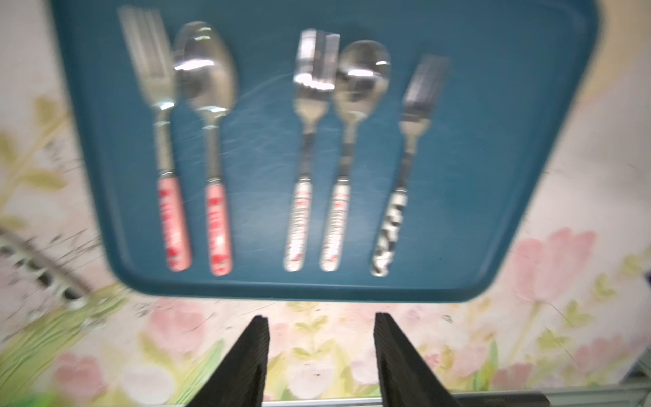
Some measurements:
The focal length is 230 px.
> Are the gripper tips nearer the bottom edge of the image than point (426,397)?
no
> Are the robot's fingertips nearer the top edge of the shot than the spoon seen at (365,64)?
no
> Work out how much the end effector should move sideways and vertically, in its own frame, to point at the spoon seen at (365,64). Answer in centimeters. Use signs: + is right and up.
[3.0, 9.5]
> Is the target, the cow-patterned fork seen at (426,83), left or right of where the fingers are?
right
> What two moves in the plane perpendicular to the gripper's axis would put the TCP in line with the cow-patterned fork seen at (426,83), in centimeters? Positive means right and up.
[7.9, 8.3]
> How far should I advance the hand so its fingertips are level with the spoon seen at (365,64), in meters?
0.121
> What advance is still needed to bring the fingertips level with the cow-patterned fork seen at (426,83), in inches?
5.1
